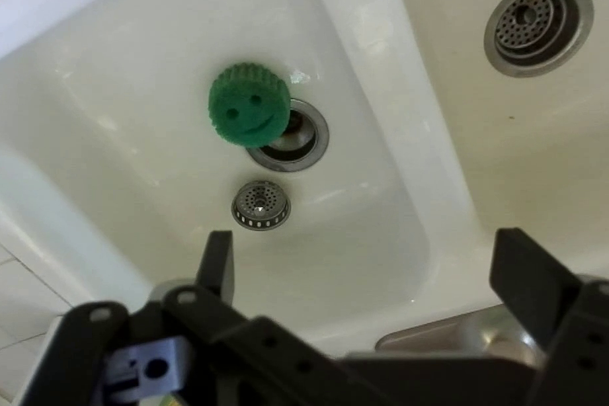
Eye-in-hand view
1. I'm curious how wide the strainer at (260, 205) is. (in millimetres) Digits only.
81
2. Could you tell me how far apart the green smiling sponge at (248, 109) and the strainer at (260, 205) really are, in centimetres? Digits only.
15.4
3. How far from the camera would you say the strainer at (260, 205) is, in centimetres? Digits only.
67.2
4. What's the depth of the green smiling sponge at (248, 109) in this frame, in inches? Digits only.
22.6
